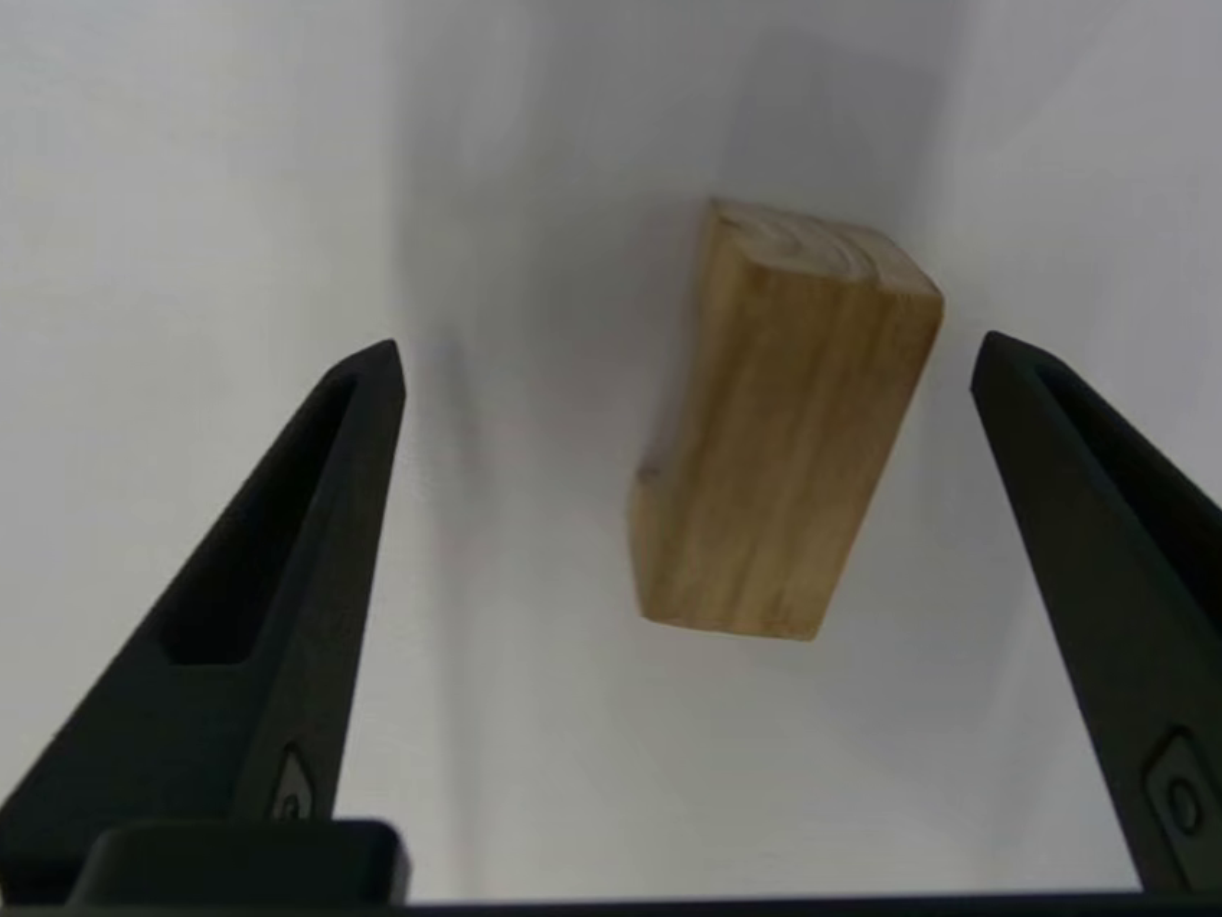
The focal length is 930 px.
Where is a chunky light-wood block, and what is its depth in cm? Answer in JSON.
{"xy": [820, 302], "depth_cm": 11.4}
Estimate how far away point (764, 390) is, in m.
0.119
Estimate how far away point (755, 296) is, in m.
0.112
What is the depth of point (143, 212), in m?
0.136
